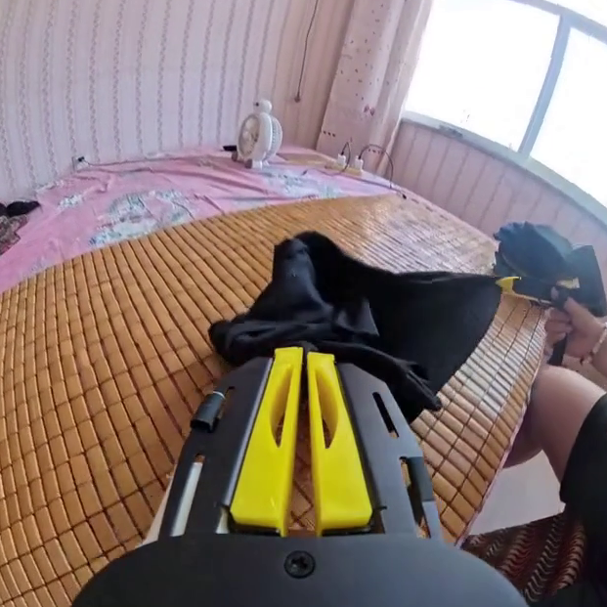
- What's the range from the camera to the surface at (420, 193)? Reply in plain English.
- About 2.151 meters.
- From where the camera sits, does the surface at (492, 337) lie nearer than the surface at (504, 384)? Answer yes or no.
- No
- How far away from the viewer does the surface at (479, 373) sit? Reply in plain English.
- I'd estimate 0.489 meters.
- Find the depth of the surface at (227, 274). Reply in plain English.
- 0.609 meters or so.
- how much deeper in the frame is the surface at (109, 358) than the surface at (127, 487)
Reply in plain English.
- I'd say 0.140 meters.
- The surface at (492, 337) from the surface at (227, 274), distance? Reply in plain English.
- My estimate is 0.665 meters.
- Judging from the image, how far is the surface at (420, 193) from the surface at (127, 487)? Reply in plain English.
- Somewhere around 2.546 meters.
